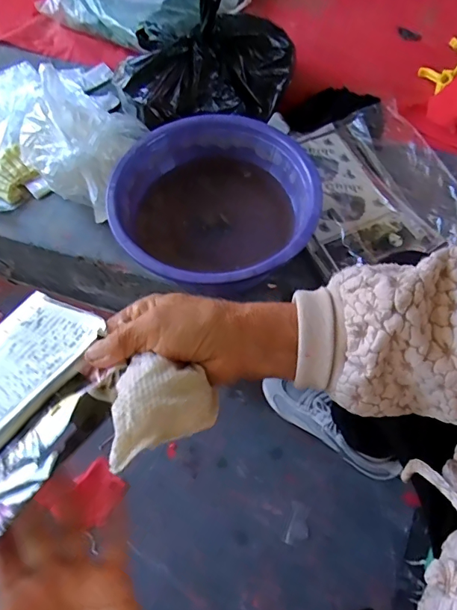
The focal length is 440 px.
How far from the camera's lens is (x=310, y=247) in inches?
26.83

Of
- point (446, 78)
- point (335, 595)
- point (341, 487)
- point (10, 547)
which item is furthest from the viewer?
point (446, 78)

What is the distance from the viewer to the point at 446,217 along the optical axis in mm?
694

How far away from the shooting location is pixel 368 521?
0.682 meters

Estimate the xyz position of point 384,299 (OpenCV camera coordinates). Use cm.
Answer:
(9.6, -0.3, 27.3)

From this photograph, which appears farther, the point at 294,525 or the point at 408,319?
the point at 294,525

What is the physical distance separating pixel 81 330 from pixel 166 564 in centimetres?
47.7

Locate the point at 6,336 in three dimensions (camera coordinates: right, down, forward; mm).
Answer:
(-226, 32, 451)

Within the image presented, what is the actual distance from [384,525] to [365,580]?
0.280 ft

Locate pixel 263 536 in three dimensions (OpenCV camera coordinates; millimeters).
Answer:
(52, 348, 669)

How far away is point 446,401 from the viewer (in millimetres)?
287

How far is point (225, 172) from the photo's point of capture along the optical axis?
0.707 m

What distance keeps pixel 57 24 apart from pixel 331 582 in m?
1.145

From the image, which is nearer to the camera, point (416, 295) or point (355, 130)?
point (416, 295)

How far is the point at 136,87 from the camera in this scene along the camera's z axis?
717 mm

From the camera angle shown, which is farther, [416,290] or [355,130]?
[355,130]

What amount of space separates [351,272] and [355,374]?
72mm

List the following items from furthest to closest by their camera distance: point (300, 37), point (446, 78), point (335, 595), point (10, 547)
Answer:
point (300, 37) > point (446, 78) > point (335, 595) > point (10, 547)

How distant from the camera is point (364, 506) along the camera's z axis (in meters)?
0.695

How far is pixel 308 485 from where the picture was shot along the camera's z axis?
2.306 feet

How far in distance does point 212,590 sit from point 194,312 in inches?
20.98

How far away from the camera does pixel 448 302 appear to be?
11.31 inches

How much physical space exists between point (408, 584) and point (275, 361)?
46.7 centimetres
